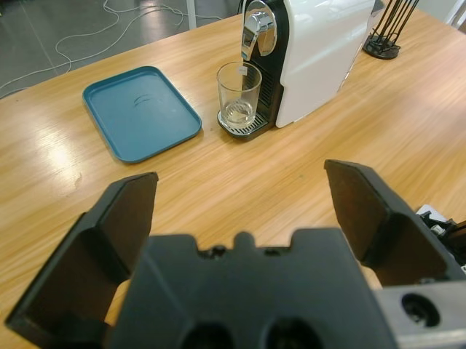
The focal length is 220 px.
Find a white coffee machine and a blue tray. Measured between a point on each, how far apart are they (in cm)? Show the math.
White coffee machine: pixel (303, 43), depth ≈ 29.3 cm
Blue tray: pixel (143, 116), depth ≈ 43.1 cm
Gap across the image ≈ 28.3 cm
Depth gap = 43.1 - 29.3 = 13.8 cm
Total distance = √(gap across the image² + depth gap²) = √(28.3² + 13.8²) = 31.5 cm
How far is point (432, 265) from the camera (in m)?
0.060
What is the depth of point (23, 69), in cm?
160.2
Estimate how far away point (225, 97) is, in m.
0.348
